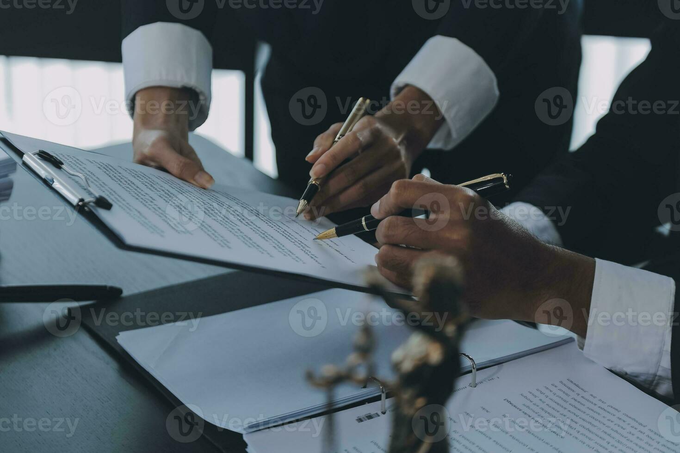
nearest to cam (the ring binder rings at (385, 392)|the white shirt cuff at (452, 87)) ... The ring binder rings.
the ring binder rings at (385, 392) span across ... 7.1 centimeters.
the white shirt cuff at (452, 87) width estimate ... 10.0 centimeters.
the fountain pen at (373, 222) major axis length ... 15.5 centimeters.
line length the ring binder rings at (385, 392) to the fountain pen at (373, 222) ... 13.6 centimeters.
